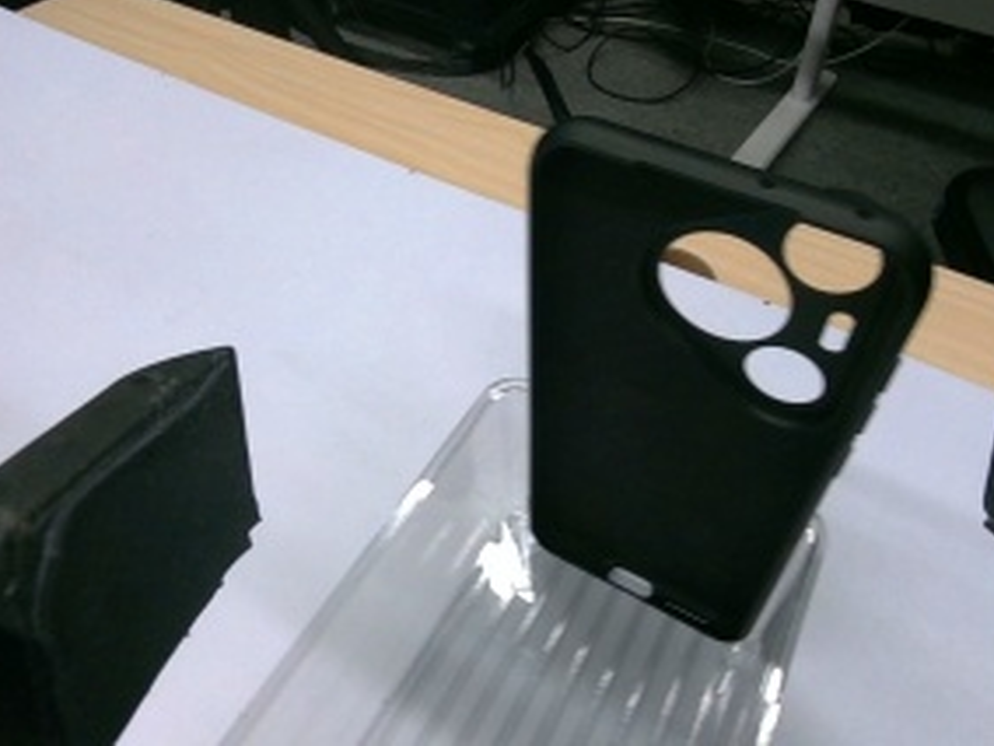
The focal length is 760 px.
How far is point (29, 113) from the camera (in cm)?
44.3
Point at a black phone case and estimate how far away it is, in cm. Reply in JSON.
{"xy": [687, 464], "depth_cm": 19.4}
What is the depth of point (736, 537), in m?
0.203
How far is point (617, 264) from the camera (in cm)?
15.9
